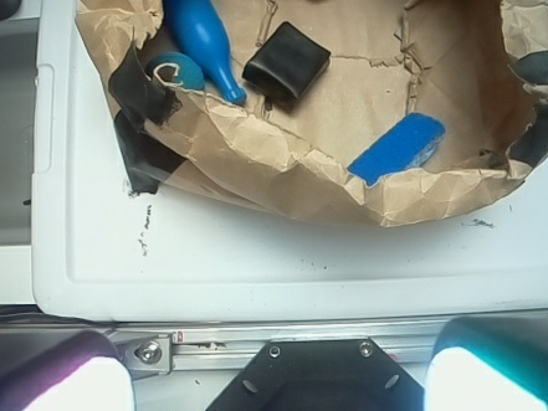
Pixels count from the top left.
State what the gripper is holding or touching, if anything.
The gripper doesn't appear to be holding or touching anything.
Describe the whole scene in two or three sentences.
A torn, rolled-down brown paper bag lies open on a white surface with a raised edge, holding a blue bowling-pin-shaped item, a teal round item, a shiny black block-like item and a rough blue block. Black patches are visible on the outside of the bag, and there are small dark marks on the white surface. Along the bottom are a metal rail, a black bracket and two glowing gripper tips.
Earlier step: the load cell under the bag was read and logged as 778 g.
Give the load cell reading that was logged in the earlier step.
778 g
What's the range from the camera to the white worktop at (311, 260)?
approx. 279mm
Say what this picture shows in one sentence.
An open, crumpled brown paper bag with blue and black items inside sits on a white surface, seen from a robot's wrist or hand-held gripper camera.
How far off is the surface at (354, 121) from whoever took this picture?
approx. 297mm
